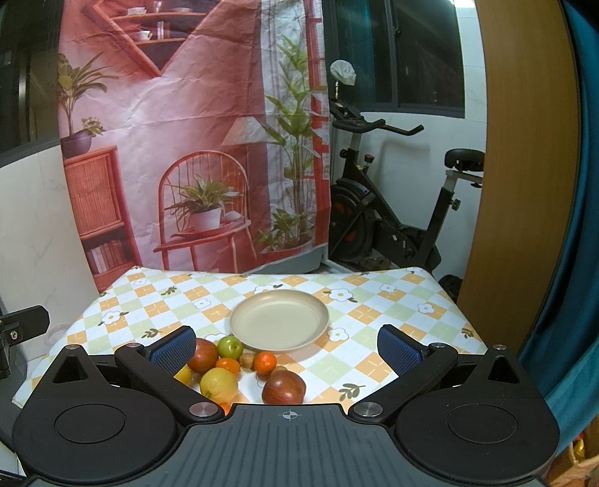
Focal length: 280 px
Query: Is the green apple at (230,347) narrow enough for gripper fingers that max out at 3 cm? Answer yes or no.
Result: No
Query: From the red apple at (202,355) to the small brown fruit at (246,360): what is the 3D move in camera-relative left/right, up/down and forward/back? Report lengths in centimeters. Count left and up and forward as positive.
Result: [-6.9, -1.4, 2.3]
